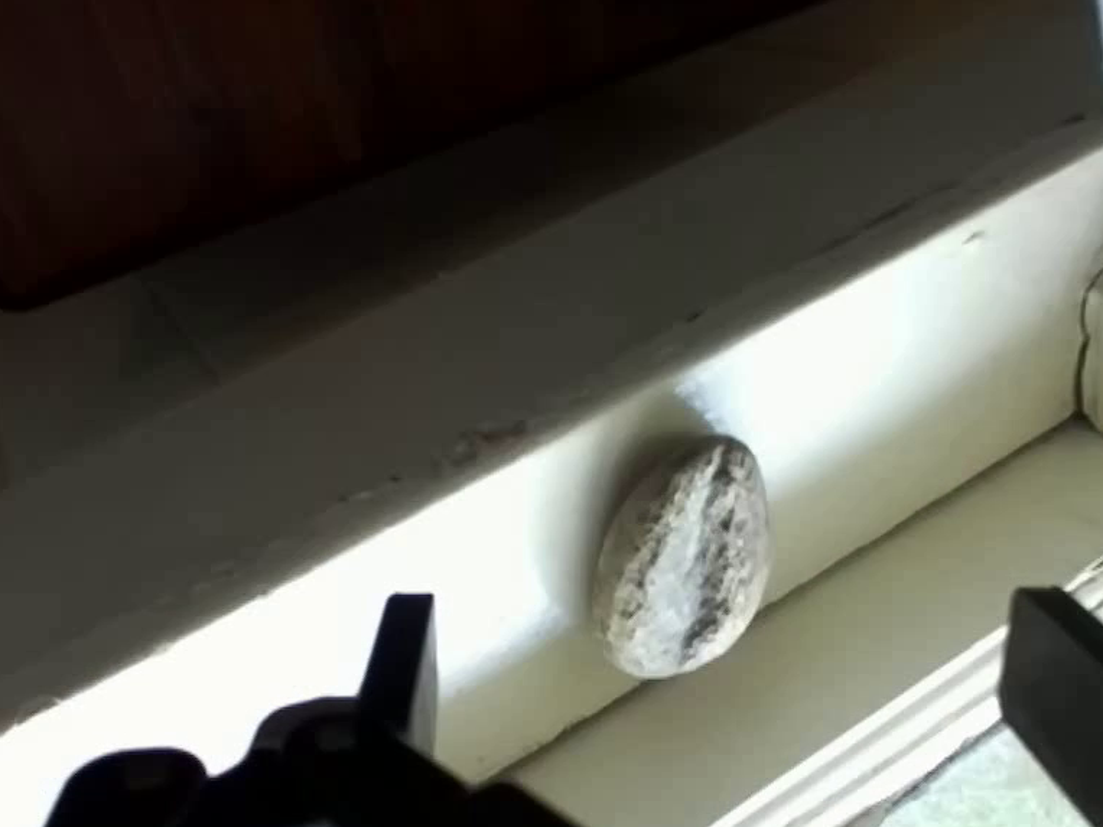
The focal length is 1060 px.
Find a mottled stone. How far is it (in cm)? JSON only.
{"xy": [686, 552], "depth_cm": 22.6}
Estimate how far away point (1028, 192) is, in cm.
26.3
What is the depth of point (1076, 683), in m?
0.139
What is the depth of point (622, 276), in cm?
31.7
